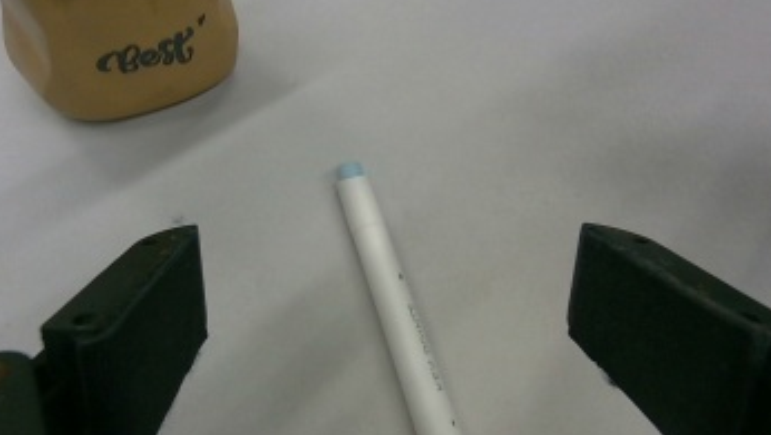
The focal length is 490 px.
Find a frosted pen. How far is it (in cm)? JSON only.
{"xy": [355, 181], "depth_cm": 17.9}
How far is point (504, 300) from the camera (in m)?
0.175
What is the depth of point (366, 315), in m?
0.166
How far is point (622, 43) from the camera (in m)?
0.260
